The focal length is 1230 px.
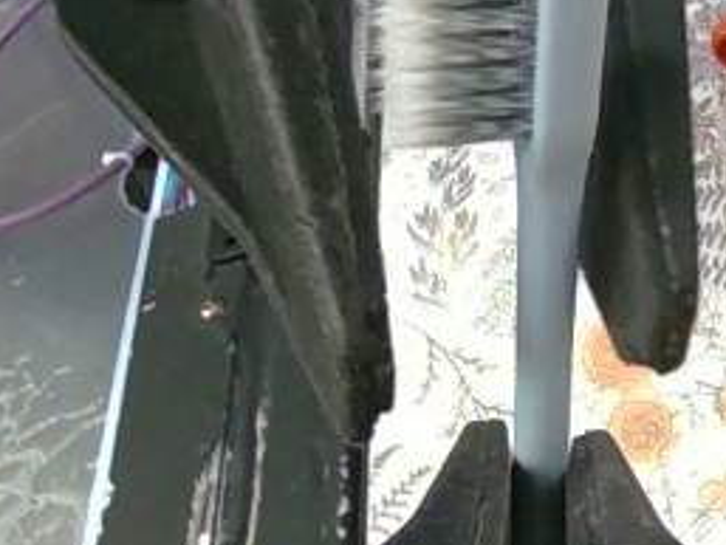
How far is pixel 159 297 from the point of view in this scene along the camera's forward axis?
0.63 meters

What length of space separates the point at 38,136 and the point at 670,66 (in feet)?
2.36

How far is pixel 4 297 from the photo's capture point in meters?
0.69

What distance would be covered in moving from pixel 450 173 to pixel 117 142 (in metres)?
0.23

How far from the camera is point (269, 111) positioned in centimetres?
10.1

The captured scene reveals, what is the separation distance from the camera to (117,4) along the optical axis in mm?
148

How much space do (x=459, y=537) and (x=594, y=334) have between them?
15.60 inches

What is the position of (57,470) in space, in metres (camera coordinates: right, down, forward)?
(-0.137, 0.092, 0.587)

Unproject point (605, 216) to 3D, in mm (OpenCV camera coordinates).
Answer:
(23, -5, 113)

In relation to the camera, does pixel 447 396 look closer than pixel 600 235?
No

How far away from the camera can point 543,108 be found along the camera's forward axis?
9.7cm

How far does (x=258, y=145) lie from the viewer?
11.0cm

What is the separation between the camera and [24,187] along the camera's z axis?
2.478 feet

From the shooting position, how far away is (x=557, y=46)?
0.303ft

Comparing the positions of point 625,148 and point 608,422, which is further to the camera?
point 608,422

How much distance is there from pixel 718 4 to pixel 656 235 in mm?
515

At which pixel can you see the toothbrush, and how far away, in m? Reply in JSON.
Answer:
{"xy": [557, 125], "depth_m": 0.099}
